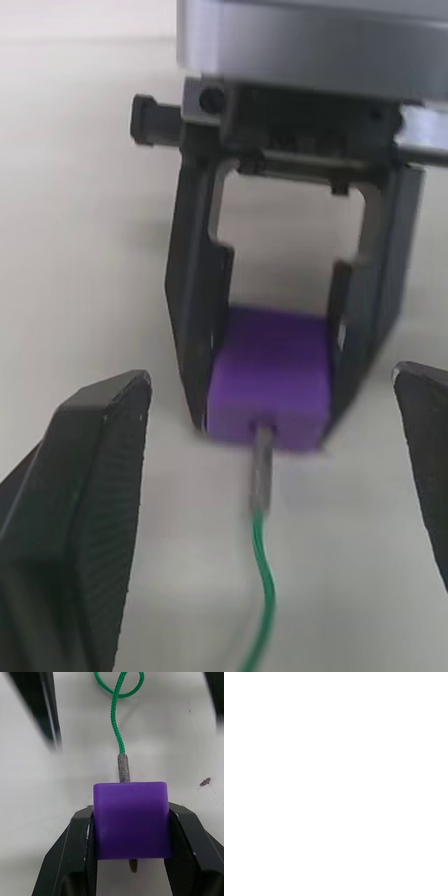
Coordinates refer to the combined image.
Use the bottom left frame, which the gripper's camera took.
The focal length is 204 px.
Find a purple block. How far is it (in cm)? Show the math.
Pixel: (131, 819)
Edges: (131, 782), (133, 859)
Size in the image = √((133 - 131)² + (859 - 782)²) = 77 px
Actual size ≈ 2.9 cm
Distance from the camera = focal length × actual size / size in the image = 204 × 2.9 / 77 = 7.7 cm
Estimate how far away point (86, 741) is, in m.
0.112
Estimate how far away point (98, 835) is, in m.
0.076
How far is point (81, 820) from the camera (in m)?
0.079
